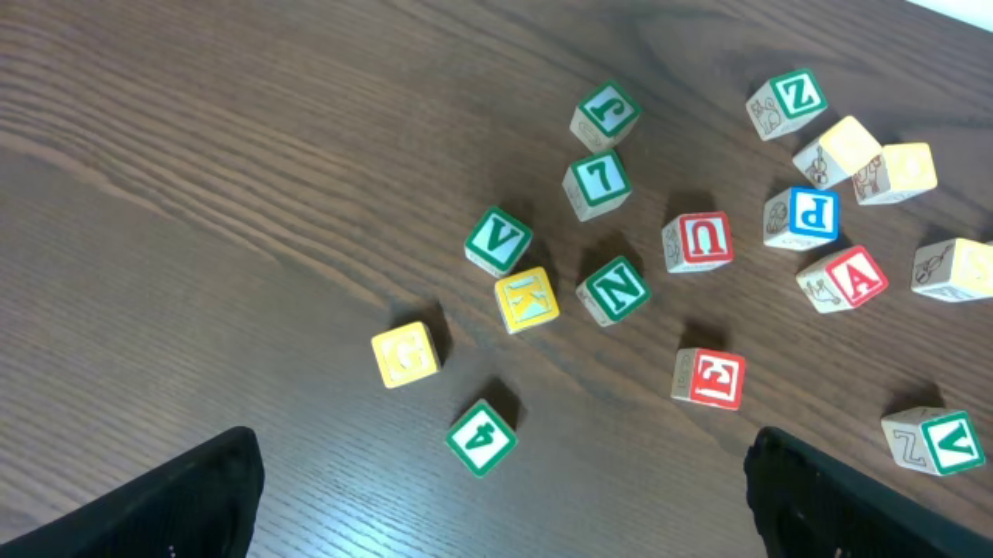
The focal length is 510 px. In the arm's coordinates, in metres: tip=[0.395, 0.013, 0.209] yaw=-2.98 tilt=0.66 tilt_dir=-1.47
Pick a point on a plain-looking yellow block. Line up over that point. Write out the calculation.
Plain-looking yellow block: at (401, 346)
Where the gripper would land: (480, 407)
Offset right in the image ≈ -0.045 m
Offset up in the image ≈ 0.033 m
Image right, in the arm's axes = (cos(yaw), sin(yaw)) = (cos(-2.98), sin(-2.98)) = (-0.987, -0.161)
Image up, in the arm's axes = (-sin(yaw), cos(yaw)) = (0.161, -0.987)
Move = offset right × image right + offset up × image up = -0.045 × (-0.987, -0.161) + 0.033 × (0.161, -0.987) = (0.050, -0.025) m
Target = tip + move = (0.395, 0.013) + (0.050, -0.025) = (0.445, -0.012) m
Length of the move = √(0.050² + (-0.025)²) = 0.056 m
Lined up to begin with (within 0.02 m)? 0.056 ≥ 0.02, so no
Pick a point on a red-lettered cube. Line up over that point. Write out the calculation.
Red-lettered cube: at (708, 378)
Where the gripper would land: (480, 407)
Offset right in the image ≈ 0.127 m
Offset up in the image ≈ 0.016 m
Image right, in the arm's axes = (cos(yaw), sin(yaw)) = (cos(-2.98), sin(-2.98)) = (-0.987, -0.161)
Image up, in the arm's axes = (-sin(yaw), cos(yaw)) = (0.161, -0.987)
Move = offset right × image right + offset up × image up = 0.127 × (-0.987, -0.161) + 0.016 × (0.161, -0.987) = (-0.123, -0.036) m
Target = tip + move = (0.395, 0.013) + (-0.123, -0.036) = (0.272, -0.023) m
Length of the move = √((-0.123)² + (-0.036)²) = 0.128 m
Lined up to begin with (within 0.02 m)? 0.128 ≥ 0.02, so no
